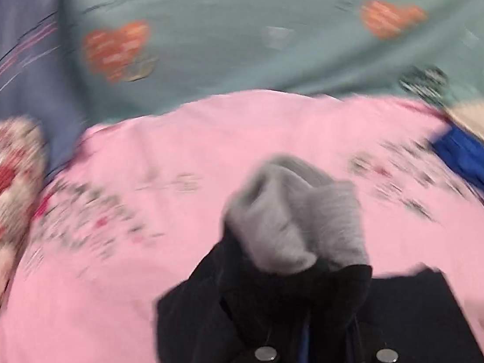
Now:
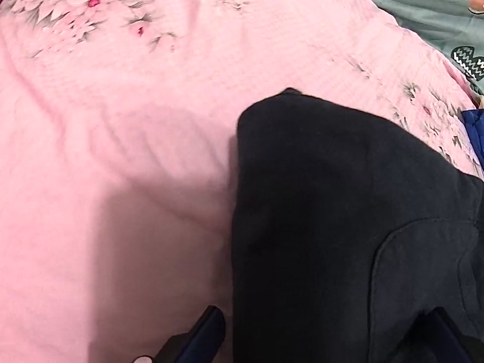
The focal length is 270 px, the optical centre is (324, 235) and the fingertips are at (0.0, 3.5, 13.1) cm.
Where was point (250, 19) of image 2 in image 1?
[203, 192]
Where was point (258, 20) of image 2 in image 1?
[209, 188]
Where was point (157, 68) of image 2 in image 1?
[156, 264]
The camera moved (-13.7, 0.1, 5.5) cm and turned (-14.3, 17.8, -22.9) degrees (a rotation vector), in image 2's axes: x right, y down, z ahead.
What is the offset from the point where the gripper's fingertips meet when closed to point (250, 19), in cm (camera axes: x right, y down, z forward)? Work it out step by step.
Same point in image 1: (203, 192)
Lens distortion: large, but it has little effect on this depth
With the camera's turn undone = (203, 192) rotated by (14.3, -17.8, 22.9) degrees = (116, 19)
Disparity in x = 116 - 250 = -134 px
Pixels from centre = 116 - 324 = -208 px
Depth = (focal length * move right - pixels from centre * move ahead) / disparity = (270 * (-13.7) - (-208) * 5.5) / (-134) = (-3699 - (-1144)) / (-134) = -2555 / (-134) = 19.1 cm
Right of the camera: about -7.1 cm
Down from the camera: about -20.7 cm
Offset = (right, down, depth) - fingertips = (-7.1, -20.7, 19.1) - (0.0, 3.5, 13.1) = (-7.1, -24.2, 6.0) cm
Is that point where the fingertips would close? no
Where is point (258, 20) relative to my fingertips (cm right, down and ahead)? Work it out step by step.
Same point in image 1: (209, 188)
Lens distortion: large, but it has little effect on this depth
With the camera's turn undone = (209, 188) rotated by (14.3, -17.8, 22.9) degrees = (126, 19)
Disparity in x = 126 - 258 = -132 px
Pixels from centre = 126 - 324 = -198 px
Depth = (focal length * move right - pixels from centre * move ahead) / disparity = (270 * (-13.7) - (-198) * 5.5) / (-132) = (-3699 - (-1089)) / (-132) = -2610 / (-132) = 19.8 cm
Right of the camera: about -6.5 cm
Down from the camera: about -21.2 cm
Offset = (right, down, depth) - fingertips = (-6.5, -21.2, 19.8) - (0.0, 3.5, 13.1) = (-6.5, -24.7, 6.7) cm
Is that point where the fingertips would close? no
